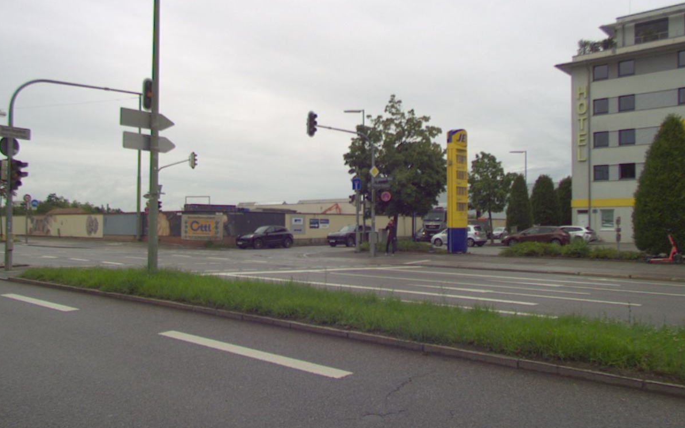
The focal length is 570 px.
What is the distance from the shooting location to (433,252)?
93.9ft

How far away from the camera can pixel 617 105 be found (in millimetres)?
48213

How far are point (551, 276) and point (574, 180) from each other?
35.6 m

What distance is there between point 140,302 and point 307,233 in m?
38.6

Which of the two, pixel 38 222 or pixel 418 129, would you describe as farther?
pixel 38 222

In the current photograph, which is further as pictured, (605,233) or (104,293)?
(605,233)

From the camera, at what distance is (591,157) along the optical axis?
49.4m

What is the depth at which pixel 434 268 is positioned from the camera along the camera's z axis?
21.0 metres

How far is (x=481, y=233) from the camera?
138 feet

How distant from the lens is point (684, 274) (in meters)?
17.8

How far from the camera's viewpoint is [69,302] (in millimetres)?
10019

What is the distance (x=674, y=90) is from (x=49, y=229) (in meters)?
56.2

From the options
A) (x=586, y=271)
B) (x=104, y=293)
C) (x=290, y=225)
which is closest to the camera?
(x=104, y=293)

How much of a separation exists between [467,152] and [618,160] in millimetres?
25251

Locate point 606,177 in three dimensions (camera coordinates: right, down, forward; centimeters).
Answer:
(2324, -314, 5227)

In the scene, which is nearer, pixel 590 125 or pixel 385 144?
pixel 385 144

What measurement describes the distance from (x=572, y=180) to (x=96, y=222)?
4506 cm

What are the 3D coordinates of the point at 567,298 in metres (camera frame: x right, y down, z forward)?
(4.24, 1.56, 11.14)

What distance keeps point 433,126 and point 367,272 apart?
1661 cm

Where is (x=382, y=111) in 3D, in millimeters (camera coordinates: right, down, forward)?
(2227, -5651, 32616)

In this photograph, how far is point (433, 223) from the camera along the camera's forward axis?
54.4 metres

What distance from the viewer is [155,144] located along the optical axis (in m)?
11.4

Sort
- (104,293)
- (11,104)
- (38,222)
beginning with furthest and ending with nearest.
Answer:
(38,222), (11,104), (104,293)
